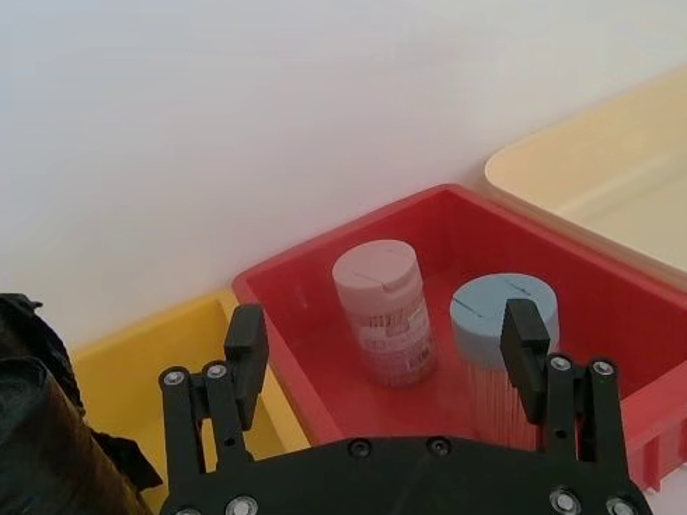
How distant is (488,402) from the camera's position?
0.275m

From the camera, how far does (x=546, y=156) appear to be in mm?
464

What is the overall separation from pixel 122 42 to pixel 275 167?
115 mm

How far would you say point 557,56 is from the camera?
45.1cm

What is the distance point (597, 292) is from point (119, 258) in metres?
0.285

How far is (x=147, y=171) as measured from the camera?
13.28 inches

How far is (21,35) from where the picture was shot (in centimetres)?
29.0

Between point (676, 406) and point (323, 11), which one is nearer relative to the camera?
point (676, 406)

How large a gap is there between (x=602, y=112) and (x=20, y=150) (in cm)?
44.6

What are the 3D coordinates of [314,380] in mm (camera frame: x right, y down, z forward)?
(-19, 83, 373)

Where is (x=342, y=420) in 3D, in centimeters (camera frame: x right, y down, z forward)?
(0.0, 10.0, 33.8)

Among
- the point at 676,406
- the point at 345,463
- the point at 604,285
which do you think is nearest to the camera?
the point at 345,463

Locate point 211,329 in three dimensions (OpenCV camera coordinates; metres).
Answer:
(-0.089, 0.048, 0.376)

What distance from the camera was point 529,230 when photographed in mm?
350

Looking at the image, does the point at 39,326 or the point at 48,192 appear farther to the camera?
the point at 48,192

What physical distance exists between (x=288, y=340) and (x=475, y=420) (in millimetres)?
156

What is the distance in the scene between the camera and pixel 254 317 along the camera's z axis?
168mm

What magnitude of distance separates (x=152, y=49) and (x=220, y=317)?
0.170 m

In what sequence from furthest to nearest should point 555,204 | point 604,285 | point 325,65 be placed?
point 555,204 → point 325,65 → point 604,285

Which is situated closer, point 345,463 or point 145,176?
point 345,463

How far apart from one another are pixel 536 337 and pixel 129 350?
0.280 metres

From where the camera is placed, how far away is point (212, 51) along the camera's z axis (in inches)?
13.13

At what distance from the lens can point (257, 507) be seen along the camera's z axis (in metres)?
0.104
